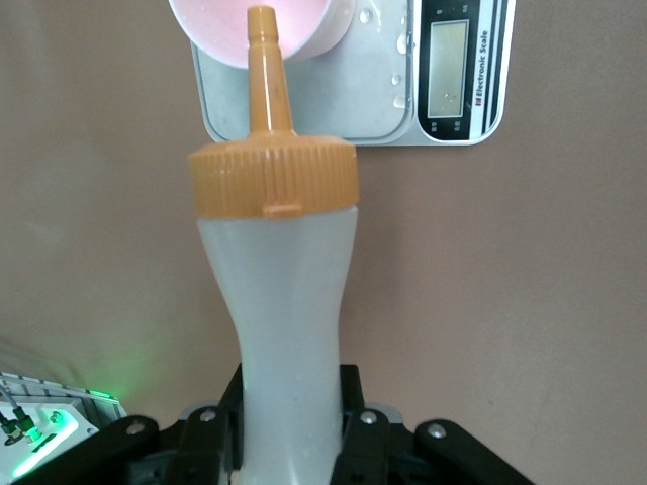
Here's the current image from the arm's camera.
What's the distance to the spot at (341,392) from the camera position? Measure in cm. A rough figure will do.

13

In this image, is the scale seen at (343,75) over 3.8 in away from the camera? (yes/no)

Yes.

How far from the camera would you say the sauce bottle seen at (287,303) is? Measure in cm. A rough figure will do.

11

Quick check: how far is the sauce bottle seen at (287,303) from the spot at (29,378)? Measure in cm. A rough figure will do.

61

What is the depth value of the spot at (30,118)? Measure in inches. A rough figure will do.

14

